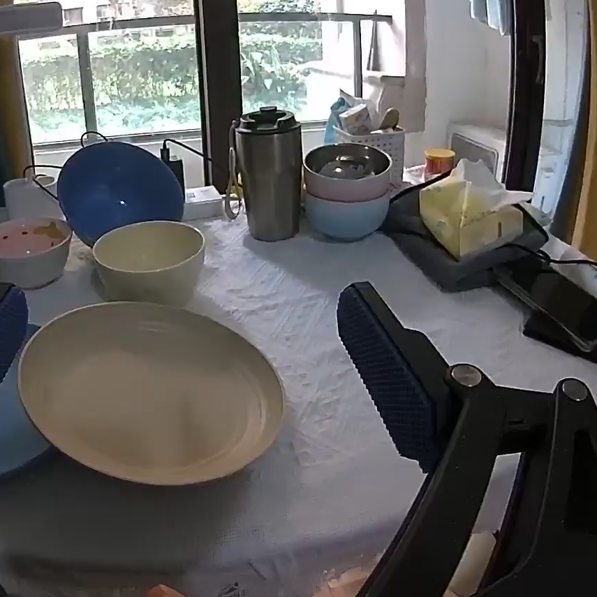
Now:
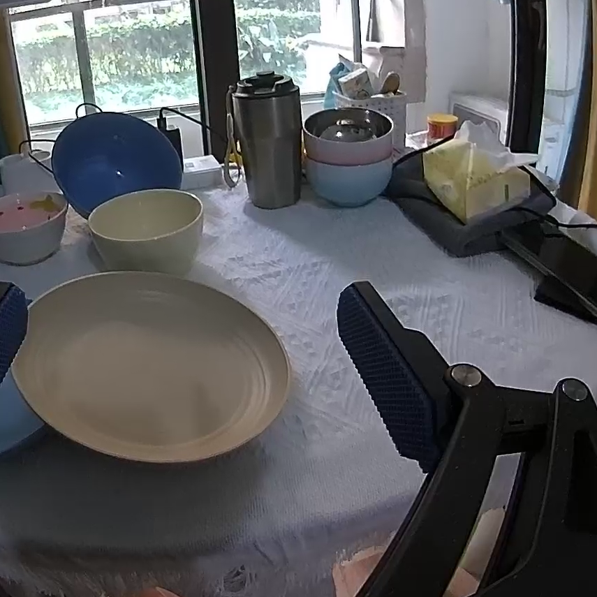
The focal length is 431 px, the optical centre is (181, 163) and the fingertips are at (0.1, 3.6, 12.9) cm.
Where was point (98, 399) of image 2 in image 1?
[98, 423]
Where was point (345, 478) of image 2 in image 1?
[334, 502]
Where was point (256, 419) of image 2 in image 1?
[252, 445]
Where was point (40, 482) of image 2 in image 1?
[41, 499]
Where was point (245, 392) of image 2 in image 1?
[241, 420]
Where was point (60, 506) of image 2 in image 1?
[60, 524]
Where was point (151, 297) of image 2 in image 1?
[151, 327]
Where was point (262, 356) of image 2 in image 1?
[258, 385]
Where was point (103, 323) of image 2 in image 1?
[104, 352]
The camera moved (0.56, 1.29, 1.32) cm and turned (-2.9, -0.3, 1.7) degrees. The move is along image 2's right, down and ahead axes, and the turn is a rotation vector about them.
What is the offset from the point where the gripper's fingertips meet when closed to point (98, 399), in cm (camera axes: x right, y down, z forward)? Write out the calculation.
Same point in image 1: (98, 423)
Lens distortion: too large to triangulate
Estimated depth ≈ 25.9 cm
Right of the camera ≈ -5.7 cm
Down from the camera ≈ 16.2 cm
From the fingertips = (right, down, depth) − fingertips = (-5.7, 16.2, 25.9) − (0.1, 3.6, 12.9) = (-5.8, 12.6, 13.0) cm
Would the fingertips close on that exact spot? no
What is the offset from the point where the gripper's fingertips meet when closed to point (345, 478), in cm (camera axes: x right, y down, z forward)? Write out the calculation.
Same point in image 1: (334, 502)
Lens distortion: too large to triangulate
Estimated depth ≈ 18.9 cm
Right of the camera ≈ 9.6 cm
Down from the camera ≈ 18.5 cm
From the fingertips = (right, down, depth) − fingertips = (9.6, 18.5, 18.9) − (0.1, 3.6, 12.9) = (9.5, 14.9, 6.0) cm
Would the fingertips close on that exact spot? no
